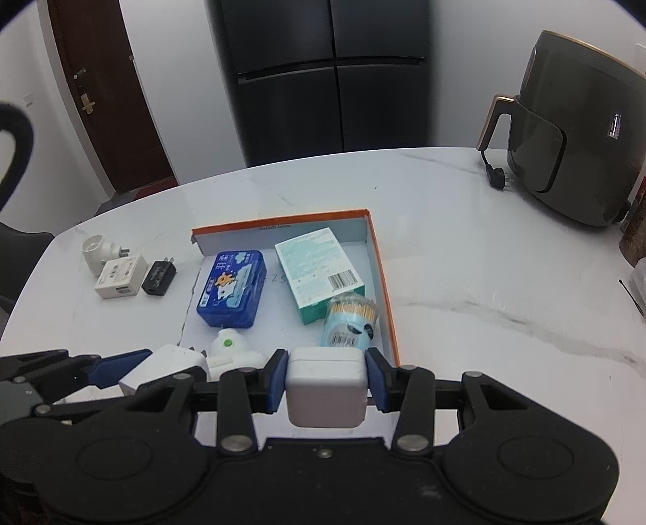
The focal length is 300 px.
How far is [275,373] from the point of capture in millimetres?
108

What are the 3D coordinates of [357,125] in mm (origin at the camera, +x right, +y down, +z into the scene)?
(141, -708, 1199)

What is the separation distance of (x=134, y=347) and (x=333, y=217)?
0.294 m

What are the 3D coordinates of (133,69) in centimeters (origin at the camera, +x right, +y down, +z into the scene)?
(-129.9, -146.8, 133.4)

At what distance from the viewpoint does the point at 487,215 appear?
40.0 cm

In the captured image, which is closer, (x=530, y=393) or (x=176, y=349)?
(x=176, y=349)

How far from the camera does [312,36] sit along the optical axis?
2.875ft

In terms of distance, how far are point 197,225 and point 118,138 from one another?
2126 millimetres

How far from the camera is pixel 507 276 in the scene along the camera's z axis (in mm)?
326

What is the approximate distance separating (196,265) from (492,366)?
0.383 metres

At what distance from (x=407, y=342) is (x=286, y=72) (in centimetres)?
117.5

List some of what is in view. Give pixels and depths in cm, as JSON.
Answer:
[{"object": "toothpick jar", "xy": [349, 323], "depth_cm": 25.5}, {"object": "white cube charger", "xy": [326, 385], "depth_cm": 11.8}]

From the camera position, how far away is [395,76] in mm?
1027

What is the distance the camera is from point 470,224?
1.280ft

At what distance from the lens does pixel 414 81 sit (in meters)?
1.043

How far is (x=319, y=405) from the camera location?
12.2 cm

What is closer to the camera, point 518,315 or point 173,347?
point 173,347

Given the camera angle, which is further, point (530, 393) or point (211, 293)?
point (211, 293)
